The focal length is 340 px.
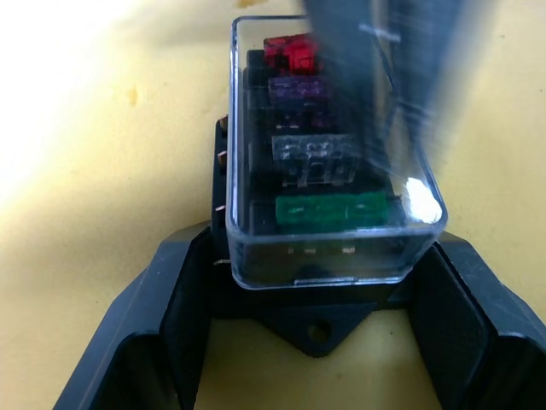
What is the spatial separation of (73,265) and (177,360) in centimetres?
5.6

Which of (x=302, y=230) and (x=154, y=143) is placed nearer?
(x=302, y=230)

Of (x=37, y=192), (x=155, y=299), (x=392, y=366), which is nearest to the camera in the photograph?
(x=155, y=299)

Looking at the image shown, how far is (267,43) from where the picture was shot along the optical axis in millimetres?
110

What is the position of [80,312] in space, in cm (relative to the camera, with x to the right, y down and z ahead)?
(-5.2, 2.9, 9.0)

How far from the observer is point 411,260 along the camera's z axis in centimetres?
7.2

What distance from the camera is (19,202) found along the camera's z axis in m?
0.11

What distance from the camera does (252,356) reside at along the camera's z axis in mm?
83

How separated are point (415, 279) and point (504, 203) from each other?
0.05 metres

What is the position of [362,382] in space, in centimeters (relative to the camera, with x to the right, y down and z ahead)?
(2.1, 4.3, 8.1)

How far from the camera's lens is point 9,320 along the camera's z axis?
90 millimetres

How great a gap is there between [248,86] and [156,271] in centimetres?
6.1

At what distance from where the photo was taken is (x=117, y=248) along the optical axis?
101 mm

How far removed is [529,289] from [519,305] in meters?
0.04

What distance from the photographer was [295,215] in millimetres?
68

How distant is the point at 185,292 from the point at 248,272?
14 mm

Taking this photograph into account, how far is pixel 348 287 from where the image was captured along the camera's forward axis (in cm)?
7.6

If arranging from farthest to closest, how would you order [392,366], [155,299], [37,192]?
[37,192] → [392,366] → [155,299]

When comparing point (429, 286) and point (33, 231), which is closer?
point (429, 286)

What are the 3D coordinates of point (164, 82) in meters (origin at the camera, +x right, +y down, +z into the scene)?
(-0.048, -0.054, 0.148)

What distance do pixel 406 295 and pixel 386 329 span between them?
1.3 cm

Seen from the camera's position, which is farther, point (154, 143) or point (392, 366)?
point (154, 143)

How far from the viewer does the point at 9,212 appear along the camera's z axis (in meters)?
0.11
